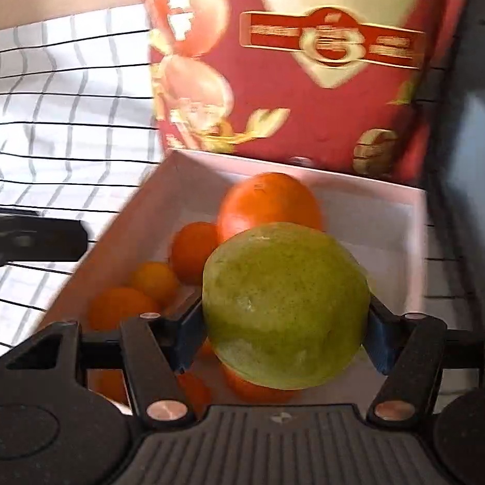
To be placed on the box at column 379, row 220, does the green fruit at column 283, row 295 have to go down or up in the frame? Answer: up
Getting the green fruit at column 283, row 295 to the box at column 379, row 220 means moving it which way on screen, right or left? Answer: right
Destination is the box at column 379, row 220. Moving the green fruit at column 283, row 295 there: closer to the camera or farther from the camera? Answer: farther
Hey, can you tell me if the green fruit at column 283, row 295 is wider than 2 cm? Answer: Yes
